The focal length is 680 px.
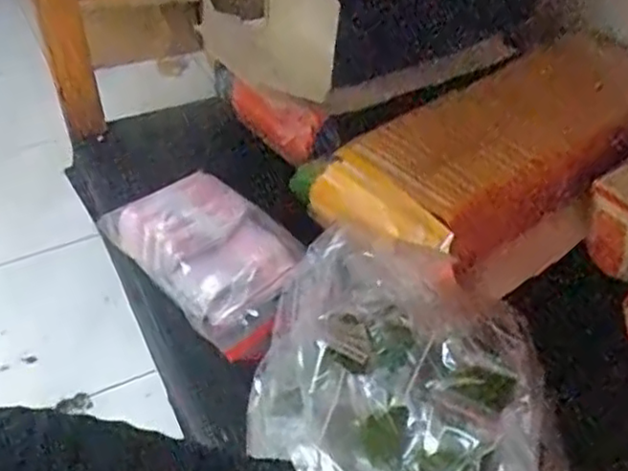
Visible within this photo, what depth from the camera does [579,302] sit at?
0.851 meters

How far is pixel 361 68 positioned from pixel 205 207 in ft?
0.978

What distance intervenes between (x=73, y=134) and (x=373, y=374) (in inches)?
26.93

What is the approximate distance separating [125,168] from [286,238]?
465 millimetres

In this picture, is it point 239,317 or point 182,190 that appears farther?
point 182,190

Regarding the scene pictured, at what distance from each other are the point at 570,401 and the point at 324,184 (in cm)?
38.6

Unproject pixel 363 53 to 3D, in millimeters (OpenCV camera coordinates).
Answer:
(66, -245, 918)

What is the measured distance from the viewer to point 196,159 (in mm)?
1161

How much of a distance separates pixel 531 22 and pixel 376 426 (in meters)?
0.635

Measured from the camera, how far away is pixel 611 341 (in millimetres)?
825

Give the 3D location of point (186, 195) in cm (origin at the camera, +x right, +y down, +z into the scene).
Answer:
(-15.8, -4.9, 83.7)

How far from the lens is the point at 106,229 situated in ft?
2.834

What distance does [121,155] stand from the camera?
44.72 inches

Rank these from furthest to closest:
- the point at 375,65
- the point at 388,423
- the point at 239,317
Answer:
the point at 375,65, the point at 239,317, the point at 388,423

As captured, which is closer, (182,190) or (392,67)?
(182,190)

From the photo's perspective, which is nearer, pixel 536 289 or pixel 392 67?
pixel 536 289

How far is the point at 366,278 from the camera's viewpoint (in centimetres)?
63.3

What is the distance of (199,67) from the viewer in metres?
1.563

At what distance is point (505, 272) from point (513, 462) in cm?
34.3

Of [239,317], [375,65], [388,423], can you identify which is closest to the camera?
[388,423]

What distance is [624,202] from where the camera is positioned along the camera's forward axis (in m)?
0.887

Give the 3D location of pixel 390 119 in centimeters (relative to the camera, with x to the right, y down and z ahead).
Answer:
(10.1, -15.5, 90.8)

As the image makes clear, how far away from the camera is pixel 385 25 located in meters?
0.893
